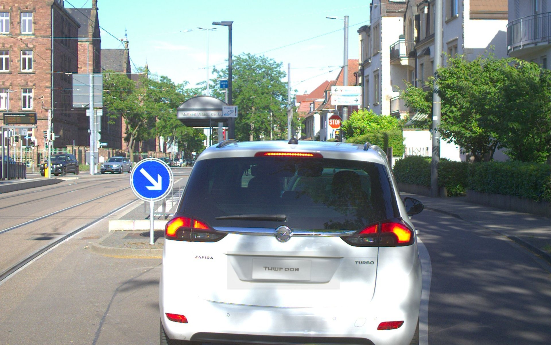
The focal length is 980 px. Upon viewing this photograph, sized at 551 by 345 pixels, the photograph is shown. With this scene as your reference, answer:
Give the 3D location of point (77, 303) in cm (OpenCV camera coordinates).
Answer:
(-201, 137, 1011)

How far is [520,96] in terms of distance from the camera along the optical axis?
29015 millimetres

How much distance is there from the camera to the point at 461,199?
3207cm

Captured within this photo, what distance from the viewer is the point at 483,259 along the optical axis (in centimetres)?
1520

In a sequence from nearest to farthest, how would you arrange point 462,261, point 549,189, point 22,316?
point 22,316 → point 462,261 → point 549,189

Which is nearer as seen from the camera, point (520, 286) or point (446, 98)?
point (520, 286)

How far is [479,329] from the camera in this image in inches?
356

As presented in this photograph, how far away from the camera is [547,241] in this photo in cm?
1733

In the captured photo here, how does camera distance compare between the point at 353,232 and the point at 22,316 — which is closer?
the point at 353,232

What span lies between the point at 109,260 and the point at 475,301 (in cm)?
602

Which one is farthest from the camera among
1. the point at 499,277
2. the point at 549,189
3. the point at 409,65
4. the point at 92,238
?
the point at 409,65

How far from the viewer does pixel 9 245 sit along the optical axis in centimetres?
1667

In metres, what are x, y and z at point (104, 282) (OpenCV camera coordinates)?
(-2.02, 1.34, 11.77)

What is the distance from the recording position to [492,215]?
82.1ft

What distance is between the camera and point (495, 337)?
28.7ft

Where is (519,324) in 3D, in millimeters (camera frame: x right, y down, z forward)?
(2351, 1473, 9400)

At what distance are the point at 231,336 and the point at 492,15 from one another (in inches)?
1793

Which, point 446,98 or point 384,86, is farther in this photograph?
point 384,86

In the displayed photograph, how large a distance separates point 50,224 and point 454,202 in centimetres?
1397

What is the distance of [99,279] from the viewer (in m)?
12.1

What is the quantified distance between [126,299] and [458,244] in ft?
28.2

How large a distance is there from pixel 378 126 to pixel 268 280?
51.7 metres

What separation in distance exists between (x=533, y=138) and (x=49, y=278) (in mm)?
19633
